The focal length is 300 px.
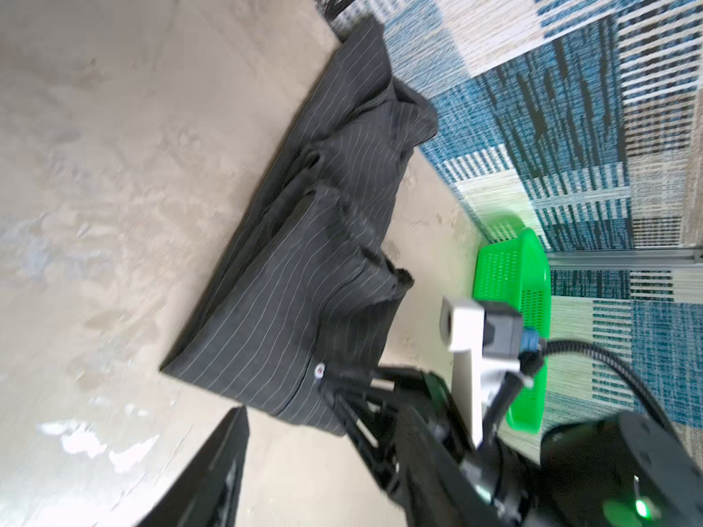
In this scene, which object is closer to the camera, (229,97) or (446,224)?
(229,97)

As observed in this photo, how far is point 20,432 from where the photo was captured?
0.162m

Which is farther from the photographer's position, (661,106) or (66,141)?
(661,106)

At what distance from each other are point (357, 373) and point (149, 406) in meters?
0.164

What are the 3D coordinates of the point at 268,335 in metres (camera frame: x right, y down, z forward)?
(-0.072, 0.056, 0.244)

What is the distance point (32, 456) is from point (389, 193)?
1.309 feet

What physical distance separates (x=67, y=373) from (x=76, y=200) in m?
0.108

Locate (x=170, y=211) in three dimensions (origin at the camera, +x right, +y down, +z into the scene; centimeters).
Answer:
(-14.8, -4.0, 22.5)

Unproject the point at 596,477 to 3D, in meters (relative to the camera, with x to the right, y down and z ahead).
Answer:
(0.140, 0.115, 0.189)

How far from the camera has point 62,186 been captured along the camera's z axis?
0.174 m

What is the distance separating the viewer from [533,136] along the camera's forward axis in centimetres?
50.1

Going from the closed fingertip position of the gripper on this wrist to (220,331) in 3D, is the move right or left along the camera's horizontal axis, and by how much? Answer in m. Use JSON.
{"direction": "left", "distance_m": 0.092}

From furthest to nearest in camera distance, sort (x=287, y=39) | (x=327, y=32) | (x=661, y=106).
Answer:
1. (x=661, y=106)
2. (x=327, y=32)
3. (x=287, y=39)

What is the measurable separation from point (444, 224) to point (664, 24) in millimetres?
335

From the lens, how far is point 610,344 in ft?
2.300

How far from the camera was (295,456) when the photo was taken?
318mm

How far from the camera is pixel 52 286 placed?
0.564 feet

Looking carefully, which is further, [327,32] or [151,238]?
[327,32]

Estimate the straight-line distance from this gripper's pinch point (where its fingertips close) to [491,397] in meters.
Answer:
0.171

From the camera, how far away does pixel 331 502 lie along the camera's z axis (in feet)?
1.183

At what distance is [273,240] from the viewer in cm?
24.2

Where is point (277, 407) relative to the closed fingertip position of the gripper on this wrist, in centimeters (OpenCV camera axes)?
(-5.6, 7.0, 16.1)

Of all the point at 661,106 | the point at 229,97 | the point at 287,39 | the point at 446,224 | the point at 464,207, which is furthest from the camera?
the point at 464,207

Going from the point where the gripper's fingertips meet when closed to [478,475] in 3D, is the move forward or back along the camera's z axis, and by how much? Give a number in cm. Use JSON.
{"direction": "forward", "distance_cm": 11.3}

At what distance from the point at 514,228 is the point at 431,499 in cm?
77.8

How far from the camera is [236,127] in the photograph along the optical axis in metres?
0.268

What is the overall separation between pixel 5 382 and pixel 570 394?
90.3 centimetres
